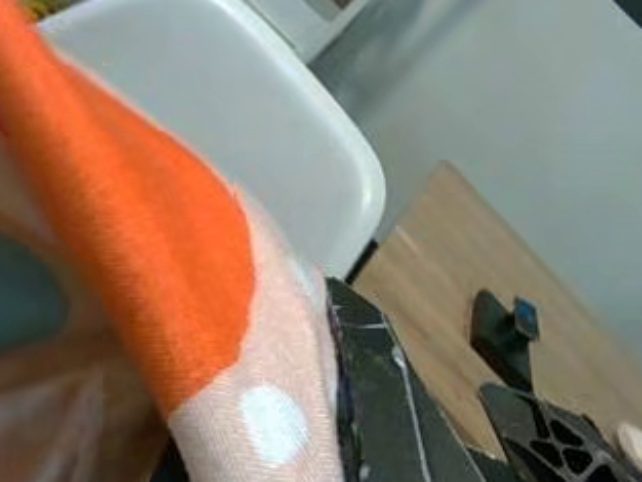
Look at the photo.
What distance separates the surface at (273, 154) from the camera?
69 cm
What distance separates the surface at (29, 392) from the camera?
9 cm
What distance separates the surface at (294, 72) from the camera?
71 cm
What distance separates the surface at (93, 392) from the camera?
9 cm
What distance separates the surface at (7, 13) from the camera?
7 cm
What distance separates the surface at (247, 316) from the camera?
7 cm
